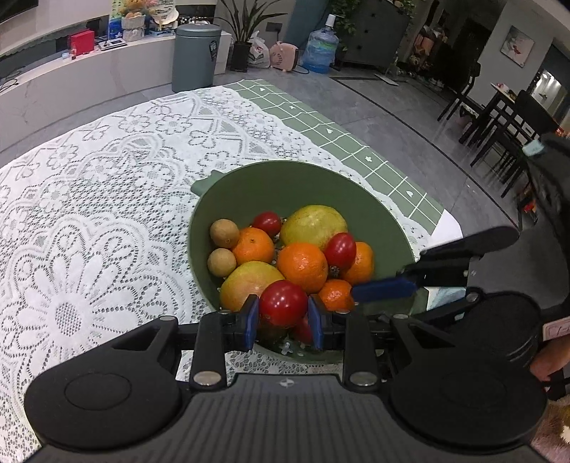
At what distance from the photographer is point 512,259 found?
0.383 ft

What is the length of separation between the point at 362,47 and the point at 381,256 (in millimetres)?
2890

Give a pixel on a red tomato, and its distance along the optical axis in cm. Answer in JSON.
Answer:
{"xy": [283, 303], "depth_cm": 14.6}

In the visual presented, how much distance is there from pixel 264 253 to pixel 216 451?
0.689 ft

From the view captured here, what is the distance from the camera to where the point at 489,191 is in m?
1.671

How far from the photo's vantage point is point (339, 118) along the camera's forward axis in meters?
1.516

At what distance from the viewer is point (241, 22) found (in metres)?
1.373

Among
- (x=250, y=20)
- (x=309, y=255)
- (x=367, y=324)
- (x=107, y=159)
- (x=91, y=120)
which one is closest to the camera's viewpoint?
(x=367, y=324)

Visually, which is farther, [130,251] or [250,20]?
[250,20]

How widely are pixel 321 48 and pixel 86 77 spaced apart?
1822 mm

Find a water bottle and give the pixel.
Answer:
[319,48]

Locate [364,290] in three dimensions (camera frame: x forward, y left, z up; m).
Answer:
(0.203, -0.062, -0.042)

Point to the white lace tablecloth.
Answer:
(89,199)

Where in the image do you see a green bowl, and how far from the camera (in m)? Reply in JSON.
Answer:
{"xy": [356, 194], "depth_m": 0.274}

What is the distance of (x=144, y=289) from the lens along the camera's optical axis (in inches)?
9.01

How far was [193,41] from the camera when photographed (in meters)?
1.015

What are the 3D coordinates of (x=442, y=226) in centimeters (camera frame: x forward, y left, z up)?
(41.9, -27.9, 2.1)

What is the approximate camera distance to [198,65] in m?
1.146

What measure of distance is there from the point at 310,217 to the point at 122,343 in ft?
0.677

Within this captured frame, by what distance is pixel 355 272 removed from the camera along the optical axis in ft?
0.803

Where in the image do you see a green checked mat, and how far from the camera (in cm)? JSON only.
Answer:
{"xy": [356, 142], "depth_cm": 49.2}

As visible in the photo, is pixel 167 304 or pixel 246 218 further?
pixel 246 218

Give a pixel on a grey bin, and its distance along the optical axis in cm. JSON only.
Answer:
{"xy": [194, 57], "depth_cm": 109.6}
